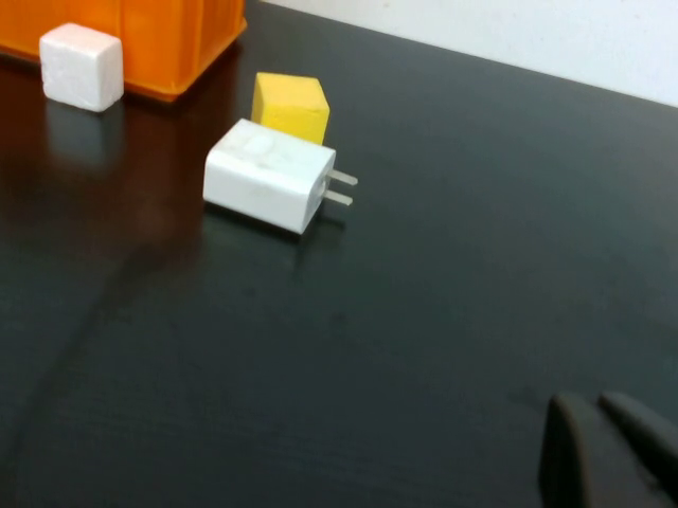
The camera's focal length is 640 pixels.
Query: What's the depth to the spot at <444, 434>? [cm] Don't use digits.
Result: Twenty-four centimetres
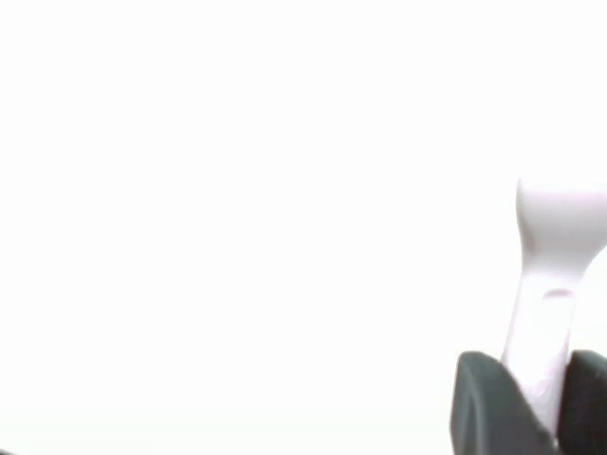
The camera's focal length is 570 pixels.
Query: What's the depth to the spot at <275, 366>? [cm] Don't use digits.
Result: Forty-three centimetres
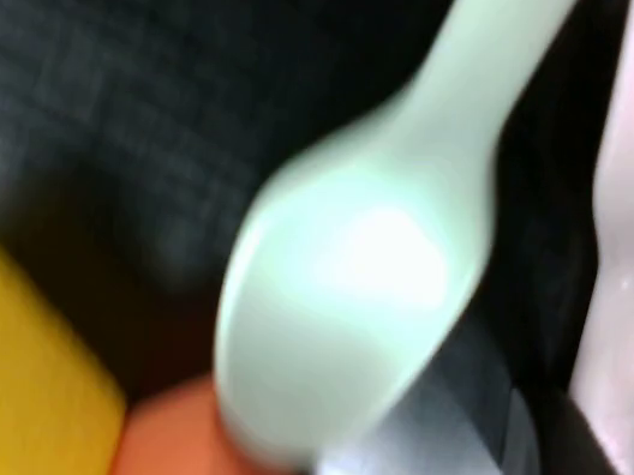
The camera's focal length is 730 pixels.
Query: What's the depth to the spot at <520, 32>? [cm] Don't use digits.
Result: Nine centimetres
